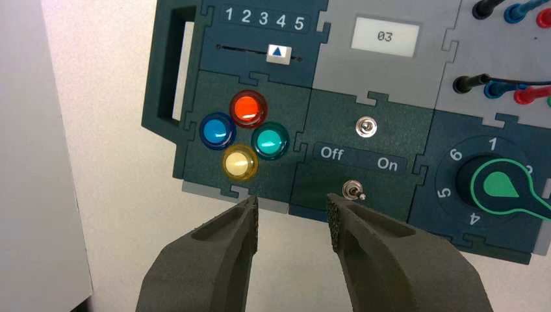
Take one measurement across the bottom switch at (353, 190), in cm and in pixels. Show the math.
Physical size: about 1.7 cm
Opposite edges: (342, 190), (362, 190)
Apparent size = 362 - 342 = 20 px
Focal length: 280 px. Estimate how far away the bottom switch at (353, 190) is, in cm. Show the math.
Distance = focal length * physical size / apparent size = 280 * 1.7 / 20 = 23.8 cm
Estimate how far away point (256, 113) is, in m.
0.241
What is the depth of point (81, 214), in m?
0.381
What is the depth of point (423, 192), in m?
0.235
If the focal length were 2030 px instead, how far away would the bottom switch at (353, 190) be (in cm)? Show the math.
Distance = focal length * physical size / apparent size = 2030 * 1.7 / 20 = 172.6 cm
